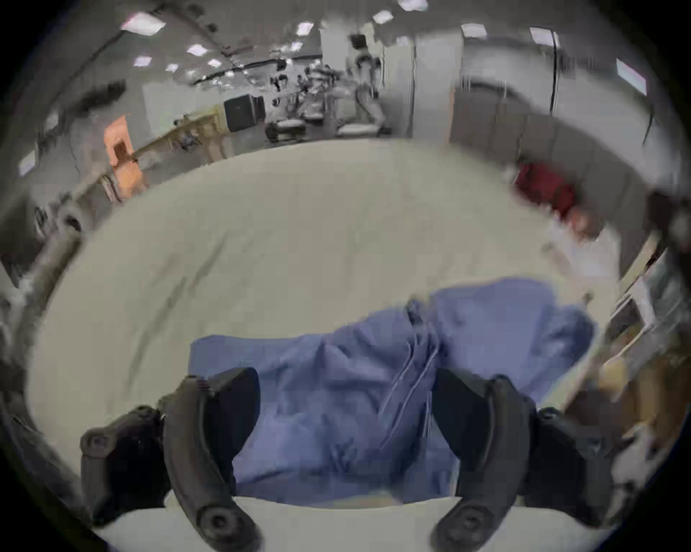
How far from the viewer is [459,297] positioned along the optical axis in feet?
0.730

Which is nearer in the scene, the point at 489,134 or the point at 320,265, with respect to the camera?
the point at 320,265

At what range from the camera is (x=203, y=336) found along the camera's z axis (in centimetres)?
18.7

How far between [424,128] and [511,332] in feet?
10.572

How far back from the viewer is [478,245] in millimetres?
306

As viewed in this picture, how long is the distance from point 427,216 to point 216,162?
0.962 m

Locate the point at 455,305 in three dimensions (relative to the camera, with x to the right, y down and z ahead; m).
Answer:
(0.126, 0.033, 0.212)

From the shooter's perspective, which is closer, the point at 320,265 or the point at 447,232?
the point at 320,265

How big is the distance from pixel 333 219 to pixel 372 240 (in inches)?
3.35

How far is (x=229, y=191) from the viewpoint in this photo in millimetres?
454

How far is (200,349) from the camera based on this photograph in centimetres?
16.9

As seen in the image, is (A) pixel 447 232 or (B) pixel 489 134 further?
(B) pixel 489 134

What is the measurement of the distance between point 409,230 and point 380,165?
35.9 cm

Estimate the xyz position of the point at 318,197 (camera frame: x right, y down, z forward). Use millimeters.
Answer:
(-56, -162, 397)

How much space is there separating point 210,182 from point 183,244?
36.9 cm

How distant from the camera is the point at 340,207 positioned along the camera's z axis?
369mm

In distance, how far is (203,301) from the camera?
0.716 ft

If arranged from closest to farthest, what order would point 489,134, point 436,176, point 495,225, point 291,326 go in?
point 291,326
point 495,225
point 436,176
point 489,134

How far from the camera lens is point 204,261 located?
268mm

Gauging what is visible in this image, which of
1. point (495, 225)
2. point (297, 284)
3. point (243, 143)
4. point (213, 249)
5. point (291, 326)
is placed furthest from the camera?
point (243, 143)

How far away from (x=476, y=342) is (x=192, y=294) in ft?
1.141

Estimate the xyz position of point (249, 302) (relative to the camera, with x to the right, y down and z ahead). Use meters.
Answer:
(-0.113, 0.030, 0.221)

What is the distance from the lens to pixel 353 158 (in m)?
0.614
